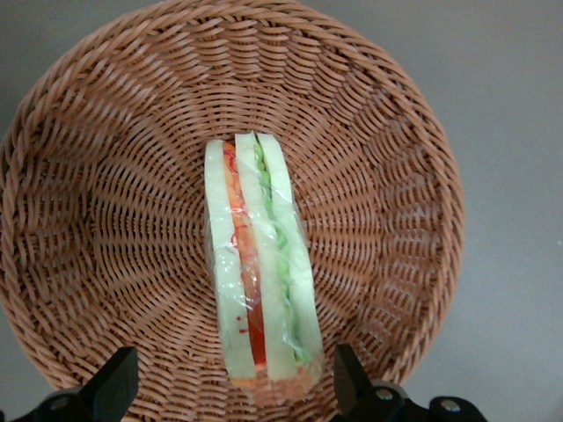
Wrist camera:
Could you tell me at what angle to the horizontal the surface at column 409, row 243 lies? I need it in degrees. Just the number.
64

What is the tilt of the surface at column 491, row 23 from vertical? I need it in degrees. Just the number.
90

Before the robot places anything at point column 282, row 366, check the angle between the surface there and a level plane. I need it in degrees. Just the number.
3

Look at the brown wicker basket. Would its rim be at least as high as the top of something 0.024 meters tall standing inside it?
Yes

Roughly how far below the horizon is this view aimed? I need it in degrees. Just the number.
83

